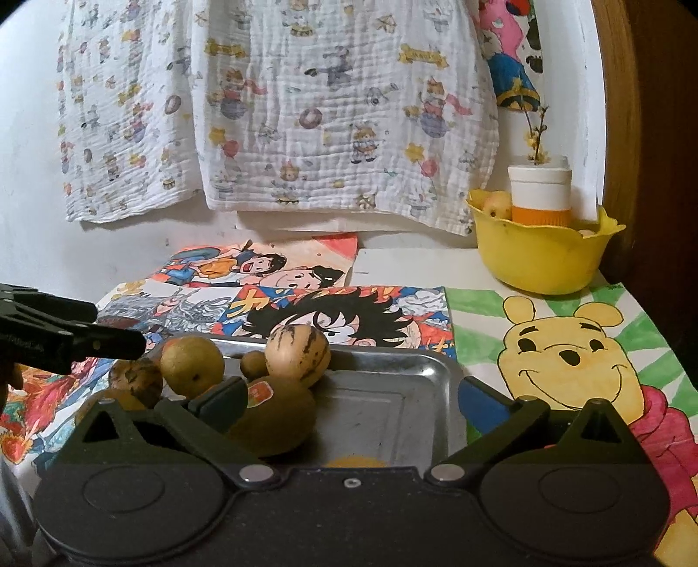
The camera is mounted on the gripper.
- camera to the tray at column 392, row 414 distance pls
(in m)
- 0.225 meters
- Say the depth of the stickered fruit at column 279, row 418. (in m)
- 0.178 meters
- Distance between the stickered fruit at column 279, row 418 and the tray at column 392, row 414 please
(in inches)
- 3.4 inches
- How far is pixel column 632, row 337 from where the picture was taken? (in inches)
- 9.8 inches
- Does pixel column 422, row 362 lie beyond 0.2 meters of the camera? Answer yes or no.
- yes
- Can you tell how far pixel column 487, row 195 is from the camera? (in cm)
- 43.4 centimeters
